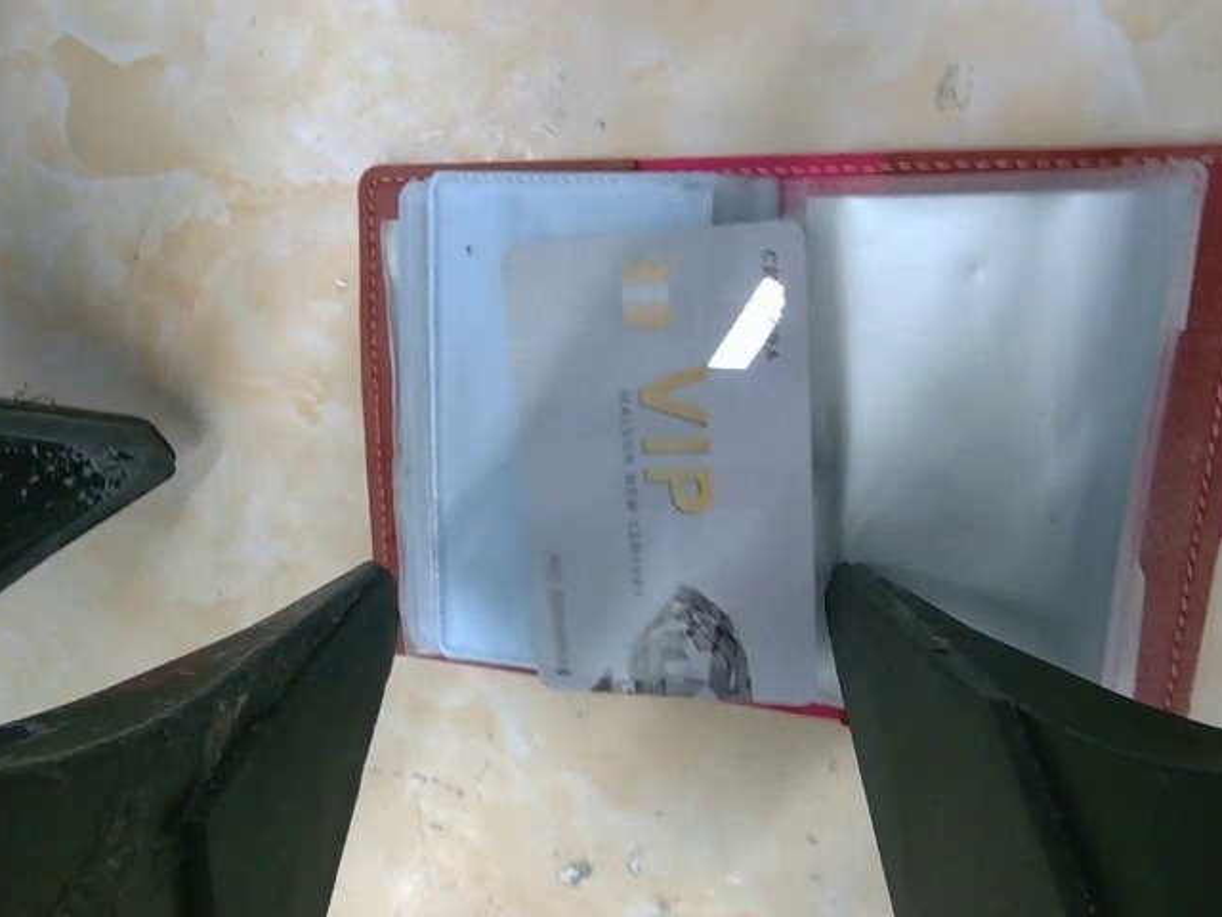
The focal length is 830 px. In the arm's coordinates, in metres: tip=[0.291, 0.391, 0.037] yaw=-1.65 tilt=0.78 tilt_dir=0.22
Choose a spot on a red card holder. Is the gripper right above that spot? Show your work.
Red card holder: at (1196, 447)
Where the gripper would land: (626, 568)
Error right in the picture: about 0.095 m
Error up in the picture: about 0.025 m
Picture right, in the arm's axes = (cos(yaw), sin(yaw)) = (cos(-1.65), sin(-1.65)) = (-0.079, -0.997)
Picture up, in the arm's axes = (-sin(yaw), cos(yaw)) = (0.997, -0.079)
Move = error right * picture right + error up * picture up = 0.095 * (-0.079, -0.997) + 0.025 * (0.997, -0.079) = (0.017, -0.097) m
Goal = tip + move = (0.291, 0.391) + (0.017, -0.097) = (0.308, 0.294) m
Length of the move = sqrt(0.017^2 + (-0.097)^2) = 0.098 m
Lined up (within 0.02 m)? 0.098 >= 0.02, so no
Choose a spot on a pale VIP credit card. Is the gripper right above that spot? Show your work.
Pale VIP credit card: at (657, 319)
Where the gripper would land: (626, 568)
Error right in the picture: about 0.006 m
Error up in the picture: about 0.046 m
Picture right, in the arm's axes = (cos(yaw), sin(yaw)) = (cos(-1.65), sin(-1.65)) = (-0.079, -0.997)
Picture up, in the arm's axes = (-sin(yaw), cos(yaw)) = (0.997, -0.079)
Move = error right * picture right + error up * picture up = 0.006 * (-0.079, -0.997) + 0.046 * (0.997, -0.079) = (0.045, -0.010) m
Goal = tip + move = (0.291, 0.391) + (0.045, -0.010) = (0.336, 0.381) m
Length of the move = sqrt(0.045^2 + (-0.010)^2) = 0.046 m
Lined up (within 0.02 m)? 0.046 >= 0.02, so no
